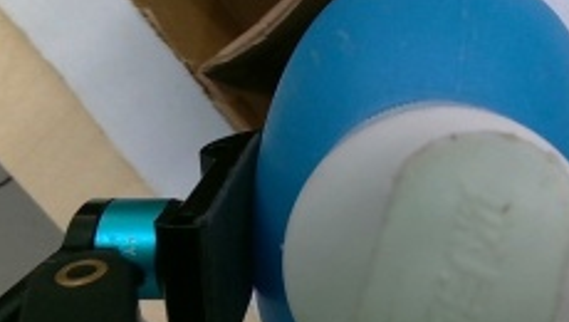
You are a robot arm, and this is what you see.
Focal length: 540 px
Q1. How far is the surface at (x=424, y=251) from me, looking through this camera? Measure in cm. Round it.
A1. 6 cm

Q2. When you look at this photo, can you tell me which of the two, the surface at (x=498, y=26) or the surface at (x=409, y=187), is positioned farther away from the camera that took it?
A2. the surface at (x=498, y=26)

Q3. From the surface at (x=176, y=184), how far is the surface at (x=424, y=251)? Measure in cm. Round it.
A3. 34 cm

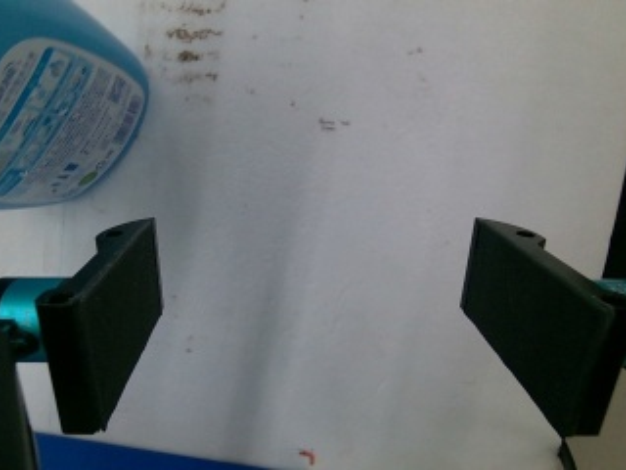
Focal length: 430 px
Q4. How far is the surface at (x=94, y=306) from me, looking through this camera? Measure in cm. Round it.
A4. 7 cm

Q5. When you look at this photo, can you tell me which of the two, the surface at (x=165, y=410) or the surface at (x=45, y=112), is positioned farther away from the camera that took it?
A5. the surface at (x=165, y=410)

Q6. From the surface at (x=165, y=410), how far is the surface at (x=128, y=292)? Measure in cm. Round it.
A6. 18 cm

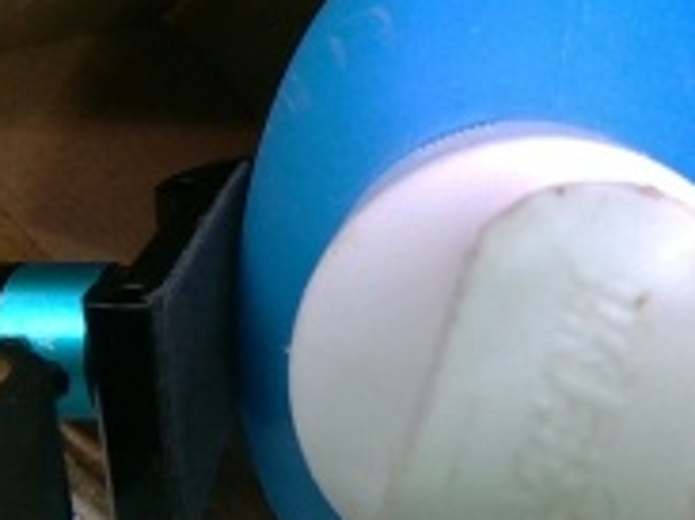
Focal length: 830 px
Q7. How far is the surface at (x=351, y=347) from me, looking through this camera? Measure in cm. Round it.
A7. 7 cm

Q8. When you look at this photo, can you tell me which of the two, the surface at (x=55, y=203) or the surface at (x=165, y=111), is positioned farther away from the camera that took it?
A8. the surface at (x=165, y=111)

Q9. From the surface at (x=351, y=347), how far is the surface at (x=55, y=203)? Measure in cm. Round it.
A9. 7 cm

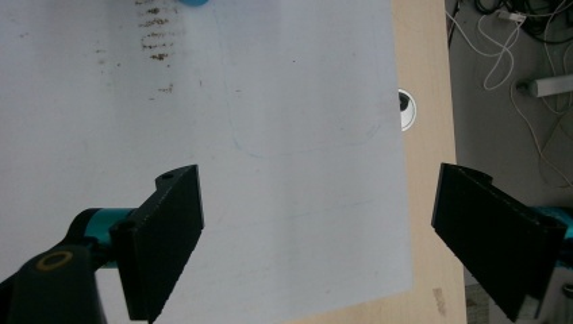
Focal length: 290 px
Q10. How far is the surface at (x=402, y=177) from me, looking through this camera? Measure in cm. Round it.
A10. 36 cm

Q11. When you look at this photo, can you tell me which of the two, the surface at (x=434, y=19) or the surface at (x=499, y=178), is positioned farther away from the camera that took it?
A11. the surface at (x=499, y=178)

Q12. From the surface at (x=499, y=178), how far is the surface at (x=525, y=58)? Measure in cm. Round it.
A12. 50 cm

